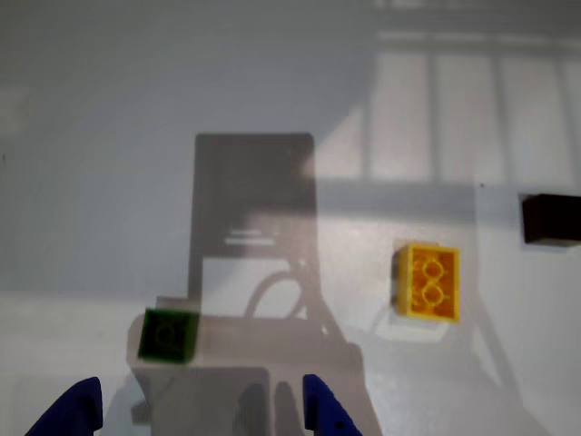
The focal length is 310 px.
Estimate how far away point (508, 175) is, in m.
0.124
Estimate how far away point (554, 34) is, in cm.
13.5
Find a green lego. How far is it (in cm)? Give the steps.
Position in the image: (166, 334)
Endpoints: (142, 331), (196, 339)
Span in the image = √((196 - 142)² + (339 - 331)²) = 55 px
True span ≈ 1.9 cm
Distance from the camera = focal length · true span / span in the image = 310 · 1.9 / 55 = 10.7 cm
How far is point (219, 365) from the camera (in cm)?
11.8
